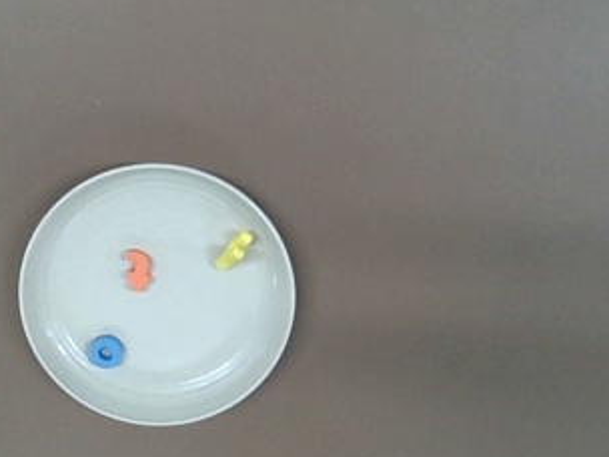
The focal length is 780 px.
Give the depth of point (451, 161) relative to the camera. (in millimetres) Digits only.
571

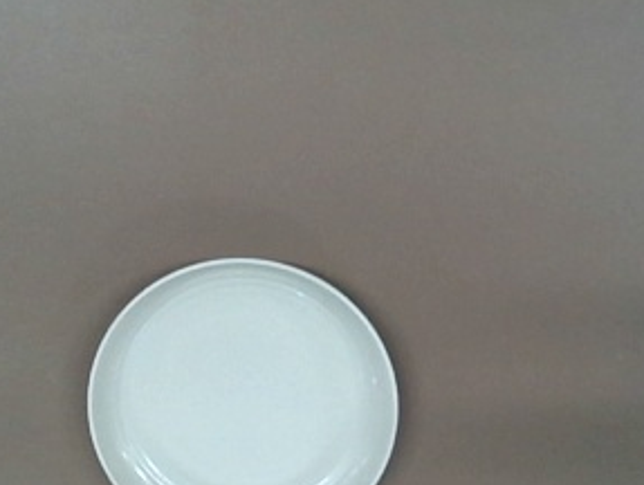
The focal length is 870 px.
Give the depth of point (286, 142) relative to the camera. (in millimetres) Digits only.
550

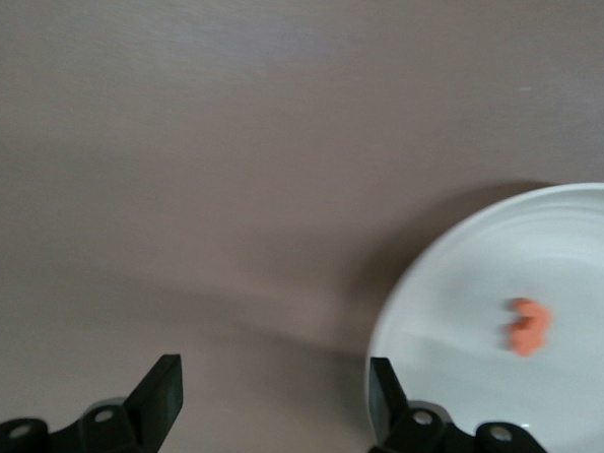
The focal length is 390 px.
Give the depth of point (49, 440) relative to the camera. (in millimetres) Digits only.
106

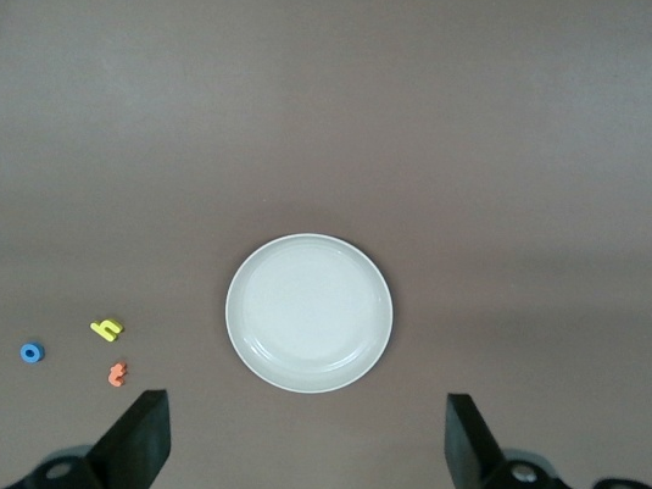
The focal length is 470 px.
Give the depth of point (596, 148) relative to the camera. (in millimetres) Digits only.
529

